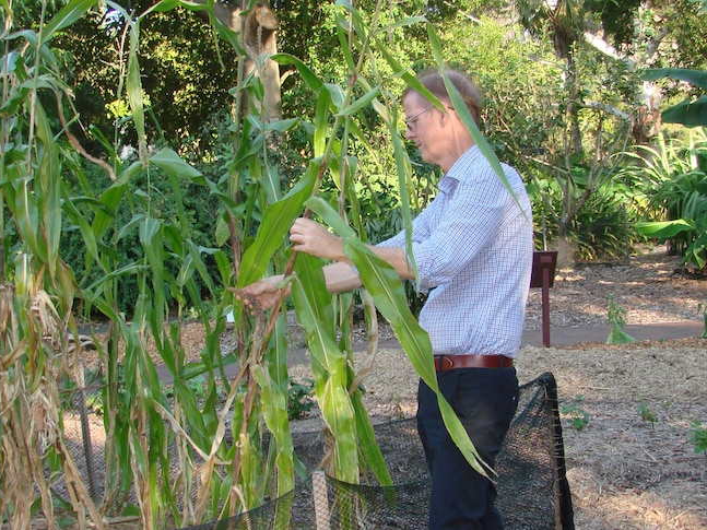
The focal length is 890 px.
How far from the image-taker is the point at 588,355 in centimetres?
660

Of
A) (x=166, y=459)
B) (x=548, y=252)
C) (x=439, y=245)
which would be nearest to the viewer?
(x=439, y=245)

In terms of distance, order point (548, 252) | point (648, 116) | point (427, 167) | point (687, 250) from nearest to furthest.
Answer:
1. point (548, 252)
2. point (427, 167)
3. point (687, 250)
4. point (648, 116)

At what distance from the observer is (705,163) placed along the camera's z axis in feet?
35.8

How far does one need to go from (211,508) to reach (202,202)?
7.94 m

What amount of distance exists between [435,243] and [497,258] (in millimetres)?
231

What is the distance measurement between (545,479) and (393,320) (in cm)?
135

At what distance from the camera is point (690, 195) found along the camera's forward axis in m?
12.0

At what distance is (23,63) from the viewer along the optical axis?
7.20 ft

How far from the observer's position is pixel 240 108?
2496 mm

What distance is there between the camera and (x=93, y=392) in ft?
17.4

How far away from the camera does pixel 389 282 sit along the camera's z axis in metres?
1.77

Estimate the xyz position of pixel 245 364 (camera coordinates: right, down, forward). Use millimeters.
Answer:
(-259, 238, 2115)

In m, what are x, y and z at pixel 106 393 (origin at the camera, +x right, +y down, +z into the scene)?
(-0.76, 0.40, 2.70)

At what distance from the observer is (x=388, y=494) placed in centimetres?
229

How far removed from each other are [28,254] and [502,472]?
1.56m

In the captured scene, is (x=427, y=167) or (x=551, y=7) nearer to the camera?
(x=427, y=167)

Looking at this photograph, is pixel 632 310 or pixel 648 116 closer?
pixel 632 310

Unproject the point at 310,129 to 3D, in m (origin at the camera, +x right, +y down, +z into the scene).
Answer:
(-0.12, -0.38, 2.45)

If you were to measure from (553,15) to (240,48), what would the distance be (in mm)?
17841

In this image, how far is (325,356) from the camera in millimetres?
1964

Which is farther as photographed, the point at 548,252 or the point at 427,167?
the point at 427,167

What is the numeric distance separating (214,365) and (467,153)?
937 mm
